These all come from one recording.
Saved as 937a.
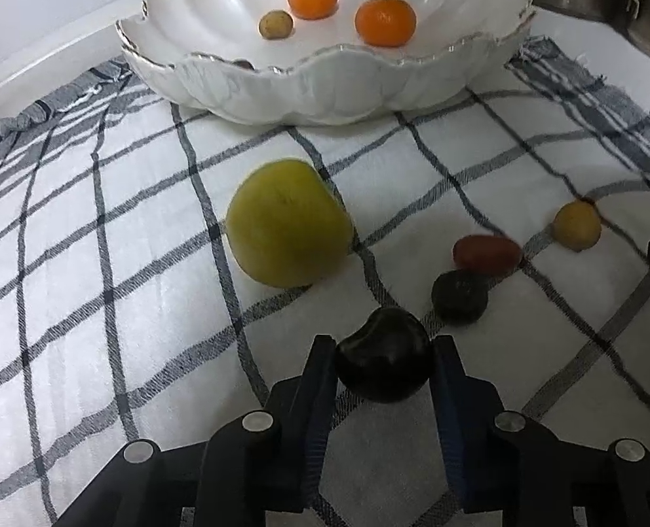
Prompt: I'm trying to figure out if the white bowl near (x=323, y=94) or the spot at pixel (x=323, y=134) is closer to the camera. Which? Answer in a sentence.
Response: Between the white bowl near (x=323, y=94) and the spot at pixel (x=323, y=134), the lens is nearest to the white bowl near (x=323, y=94).

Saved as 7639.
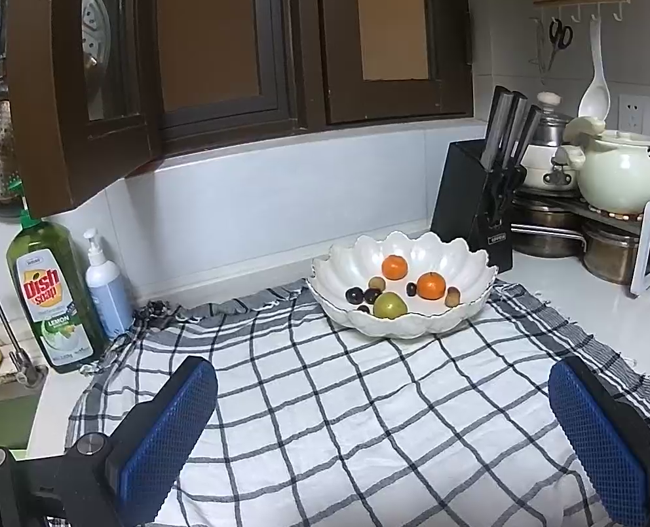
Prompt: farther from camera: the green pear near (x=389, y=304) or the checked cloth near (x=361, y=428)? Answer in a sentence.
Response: Between the checked cloth near (x=361, y=428) and the green pear near (x=389, y=304), the one that lies farther from the camera is the green pear.

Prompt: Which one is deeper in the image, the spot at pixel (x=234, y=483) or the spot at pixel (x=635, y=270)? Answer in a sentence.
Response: Between the spot at pixel (x=234, y=483) and the spot at pixel (x=635, y=270), the one that lies farther from the camera is the spot at pixel (x=635, y=270).

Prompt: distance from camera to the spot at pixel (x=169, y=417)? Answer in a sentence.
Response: The camera is separated from the spot at pixel (x=169, y=417) by 8.9 cm.

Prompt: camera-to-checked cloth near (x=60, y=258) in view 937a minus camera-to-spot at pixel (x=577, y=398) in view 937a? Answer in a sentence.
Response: Measured from the camera, the checked cloth near (x=60, y=258) in view 937a sits behind the spot at pixel (x=577, y=398) in view 937a by 6.5 cm.

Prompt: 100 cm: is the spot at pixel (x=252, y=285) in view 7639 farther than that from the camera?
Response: No

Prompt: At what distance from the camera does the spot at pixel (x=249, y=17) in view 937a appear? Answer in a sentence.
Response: The depth at the spot at pixel (x=249, y=17) in view 937a is 30.8 cm.

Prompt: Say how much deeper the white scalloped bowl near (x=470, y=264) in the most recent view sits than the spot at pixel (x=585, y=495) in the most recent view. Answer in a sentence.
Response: The depth gap between the spot at pixel (x=585, y=495) in the most recent view and the farther white scalloped bowl near (x=470, y=264) in the most recent view is 36.6 cm.

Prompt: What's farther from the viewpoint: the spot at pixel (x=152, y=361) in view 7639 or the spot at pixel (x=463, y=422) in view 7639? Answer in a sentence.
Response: Between the spot at pixel (x=152, y=361) in view 7639 and the spot at pixel (x=463, y=422) in view 7639, the one lying at greater depth is the spot at pixel (x=152, y=361) in view 7639.

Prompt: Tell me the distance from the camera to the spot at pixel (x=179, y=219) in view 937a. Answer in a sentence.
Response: The spot at pixel (x=179, y=219) in view 937a sits 19.5 cm from the camera.

